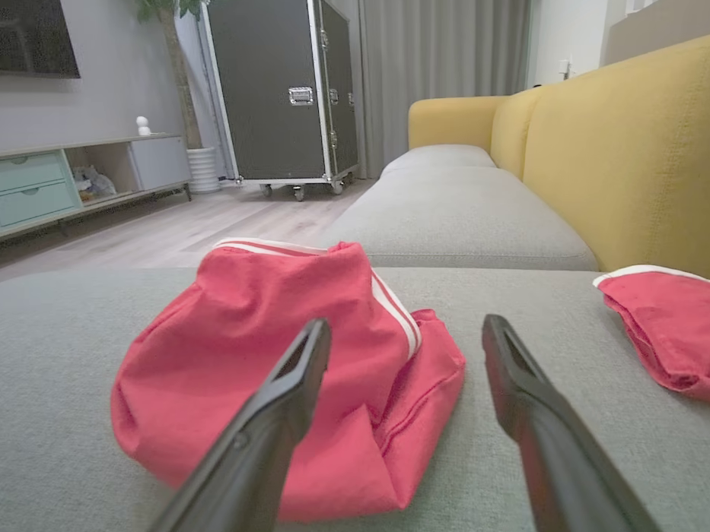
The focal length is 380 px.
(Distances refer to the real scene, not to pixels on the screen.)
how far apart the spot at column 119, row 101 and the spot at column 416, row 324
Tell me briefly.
Just about 3482 mm.

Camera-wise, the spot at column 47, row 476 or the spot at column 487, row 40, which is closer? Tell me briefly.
The spot at column 47, row 476.

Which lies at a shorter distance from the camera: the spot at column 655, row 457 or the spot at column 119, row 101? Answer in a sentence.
The spot at column 655, row 457 sits closer.

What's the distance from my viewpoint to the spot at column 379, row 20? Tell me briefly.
Looks like 3394 mm.

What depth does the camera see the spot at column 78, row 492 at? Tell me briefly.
Looks like 216 mm.

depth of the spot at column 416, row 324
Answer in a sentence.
I'd estimate 247 mm.

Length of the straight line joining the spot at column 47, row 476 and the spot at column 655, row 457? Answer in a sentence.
It comes to 360 mm.

